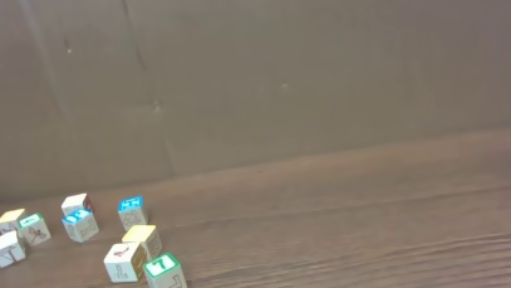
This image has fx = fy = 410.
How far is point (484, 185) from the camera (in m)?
0.452
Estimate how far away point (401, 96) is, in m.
0.576
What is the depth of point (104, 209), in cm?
59.5
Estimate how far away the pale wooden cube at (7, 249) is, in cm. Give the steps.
Physical size ≈ 3.8 cm
Edge pixels: (0, 235), (14, 262)
Size in pixels = √((14 − 0)² + (262 − 235)²) = 30 px
Depth = focal length × physical size / size in pixels = 410 × 3.8 / 30 = 51.9 cm
